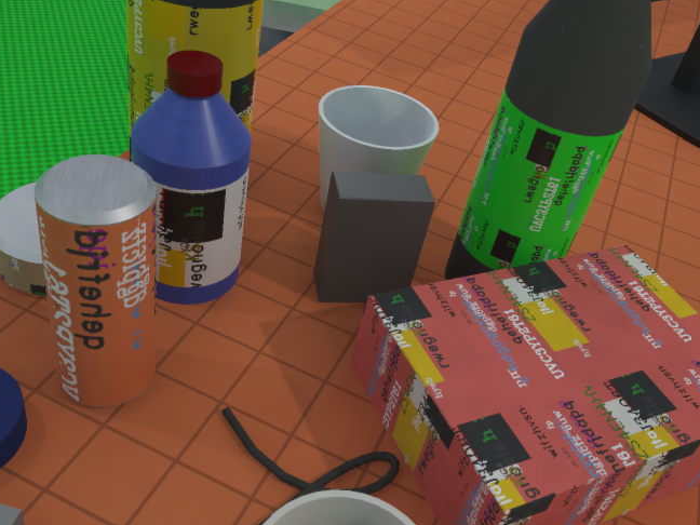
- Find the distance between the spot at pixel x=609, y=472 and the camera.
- ~36.2 centimetres
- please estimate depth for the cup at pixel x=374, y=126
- ~59.1 centimetres
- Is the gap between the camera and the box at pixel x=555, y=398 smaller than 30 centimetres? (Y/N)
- N
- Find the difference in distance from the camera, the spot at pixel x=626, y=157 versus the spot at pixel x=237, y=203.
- ~27.9 centimetres
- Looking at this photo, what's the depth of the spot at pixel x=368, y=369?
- ~44.3 centimetres
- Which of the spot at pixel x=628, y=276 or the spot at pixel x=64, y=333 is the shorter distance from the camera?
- The spot at pixel x=64, y=333
